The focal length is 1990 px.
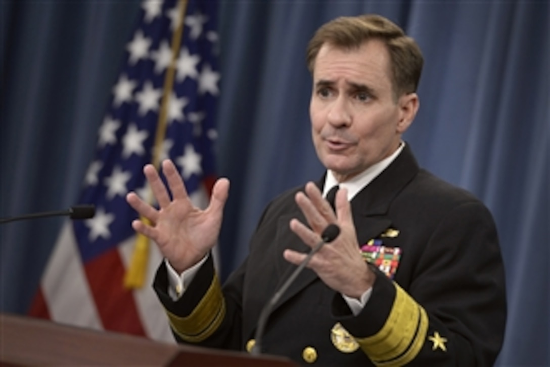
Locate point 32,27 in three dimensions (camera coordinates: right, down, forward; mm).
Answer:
(-1185, -763, 9727)

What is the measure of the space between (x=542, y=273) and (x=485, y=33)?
1.10 metres

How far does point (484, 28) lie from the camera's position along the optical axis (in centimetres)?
775

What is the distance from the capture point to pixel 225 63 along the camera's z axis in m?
9.05

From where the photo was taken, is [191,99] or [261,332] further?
[191,99]

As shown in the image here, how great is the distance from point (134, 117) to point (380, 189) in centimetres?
393

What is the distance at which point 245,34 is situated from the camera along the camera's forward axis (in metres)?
8.91

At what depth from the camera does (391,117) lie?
508 centimetres

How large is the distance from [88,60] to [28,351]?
6.82 meters

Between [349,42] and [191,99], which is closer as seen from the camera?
[349,42]

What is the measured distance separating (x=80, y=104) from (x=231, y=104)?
1002 millimetres

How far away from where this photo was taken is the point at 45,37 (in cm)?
962

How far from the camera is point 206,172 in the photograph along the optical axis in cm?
865

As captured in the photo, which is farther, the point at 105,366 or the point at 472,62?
the point at 472,62

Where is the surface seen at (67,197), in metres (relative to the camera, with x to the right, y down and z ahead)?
(-0.98, 0.06, 9.47)

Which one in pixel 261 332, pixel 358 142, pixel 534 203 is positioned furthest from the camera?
pixel 534 203

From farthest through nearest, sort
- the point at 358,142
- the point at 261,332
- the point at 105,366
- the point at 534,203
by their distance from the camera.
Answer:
the point at 534,203, the point at 358,142, the point at 261,332, the point at 105,366

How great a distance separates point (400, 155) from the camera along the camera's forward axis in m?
5.12

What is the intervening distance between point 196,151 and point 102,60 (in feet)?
3.77

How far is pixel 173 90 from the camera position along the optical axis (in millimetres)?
8781

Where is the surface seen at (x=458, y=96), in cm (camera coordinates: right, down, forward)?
(71, -34, 775)

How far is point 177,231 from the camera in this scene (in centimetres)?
460

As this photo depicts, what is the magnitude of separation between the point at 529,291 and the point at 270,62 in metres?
2.14
